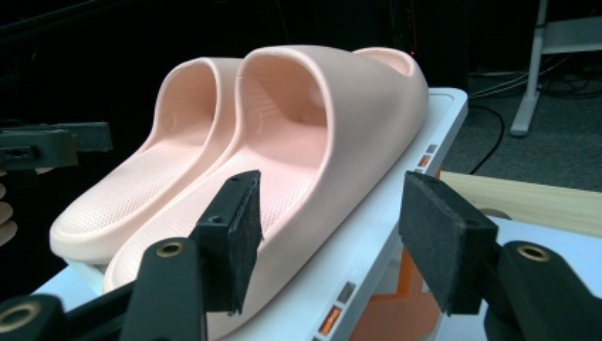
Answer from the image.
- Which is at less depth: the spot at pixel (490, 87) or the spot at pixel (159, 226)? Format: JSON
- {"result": "spot at pixel (159, 226)"}
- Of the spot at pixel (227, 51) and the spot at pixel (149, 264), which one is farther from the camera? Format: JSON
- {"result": "spot at pixel (227, 51)"}
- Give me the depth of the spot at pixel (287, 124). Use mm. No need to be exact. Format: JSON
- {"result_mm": 232}
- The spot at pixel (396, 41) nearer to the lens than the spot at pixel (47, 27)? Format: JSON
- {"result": false}
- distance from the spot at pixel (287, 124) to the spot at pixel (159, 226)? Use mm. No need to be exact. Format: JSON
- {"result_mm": 117}
